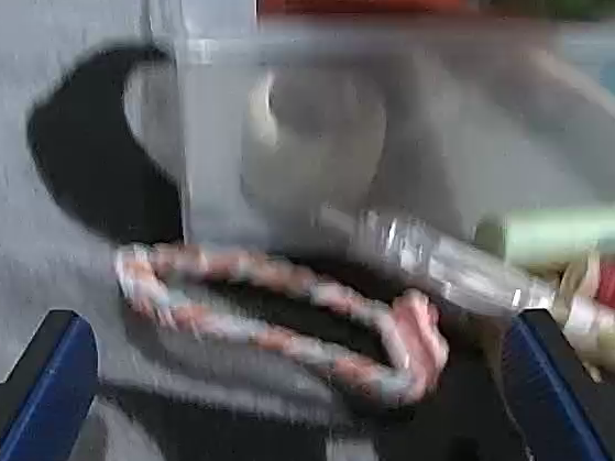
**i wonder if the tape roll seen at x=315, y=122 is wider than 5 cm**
No.

